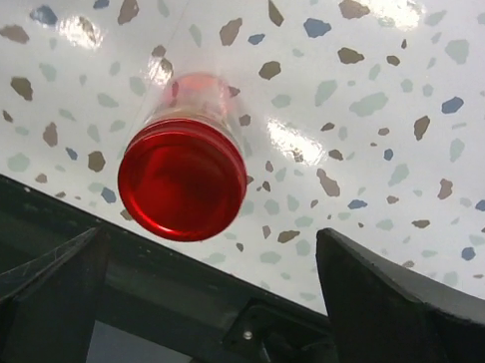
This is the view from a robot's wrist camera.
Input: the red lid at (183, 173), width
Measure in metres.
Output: 0.06
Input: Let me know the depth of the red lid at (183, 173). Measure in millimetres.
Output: 186
